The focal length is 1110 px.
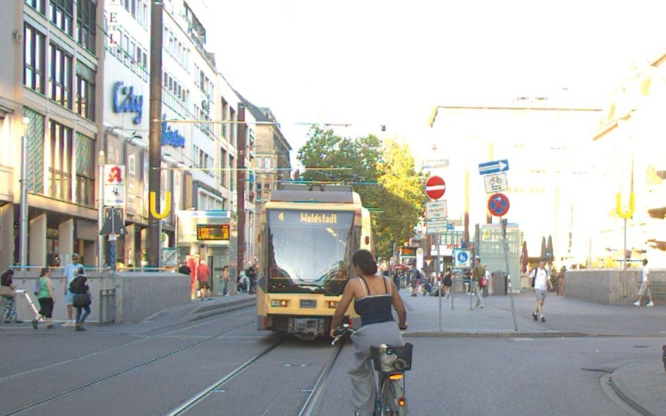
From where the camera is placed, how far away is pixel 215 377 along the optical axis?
55.1ft

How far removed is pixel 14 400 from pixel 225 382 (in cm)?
313

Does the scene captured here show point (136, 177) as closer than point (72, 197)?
No

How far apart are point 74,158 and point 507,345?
35.6 m

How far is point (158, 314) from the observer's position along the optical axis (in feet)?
123

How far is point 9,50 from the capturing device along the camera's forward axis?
150 ft

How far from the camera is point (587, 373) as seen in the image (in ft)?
56.7

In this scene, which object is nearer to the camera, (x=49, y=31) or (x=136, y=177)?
(x=49, y=31)

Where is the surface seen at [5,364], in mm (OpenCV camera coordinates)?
(-5495, 2549, 19271)

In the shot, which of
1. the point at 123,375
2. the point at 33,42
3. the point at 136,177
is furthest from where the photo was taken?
the point at 136,177

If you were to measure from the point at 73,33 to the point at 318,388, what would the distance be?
142ft

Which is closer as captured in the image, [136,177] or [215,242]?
[215,242]

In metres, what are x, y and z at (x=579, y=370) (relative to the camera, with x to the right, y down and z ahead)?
(4.04, 2.54, 17.81)

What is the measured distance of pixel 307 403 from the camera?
13427 mm

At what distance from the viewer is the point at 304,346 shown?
24296 millimetres

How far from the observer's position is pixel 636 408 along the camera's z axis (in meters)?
13.1

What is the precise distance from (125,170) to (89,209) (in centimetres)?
392

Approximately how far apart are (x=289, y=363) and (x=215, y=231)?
37629 mm

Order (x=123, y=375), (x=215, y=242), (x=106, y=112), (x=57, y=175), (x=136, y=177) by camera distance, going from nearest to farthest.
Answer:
(x=123, y=375)
(x=57, y=175)
(x=215, y=242)
(x=106, y=112)
(x=136, y=177)

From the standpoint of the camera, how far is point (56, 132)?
52.6 meters

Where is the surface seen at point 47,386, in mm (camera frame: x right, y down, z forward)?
(-3862, 2332, 15438)

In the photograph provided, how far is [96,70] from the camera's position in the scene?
5964cm

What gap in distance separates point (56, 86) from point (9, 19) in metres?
7.12
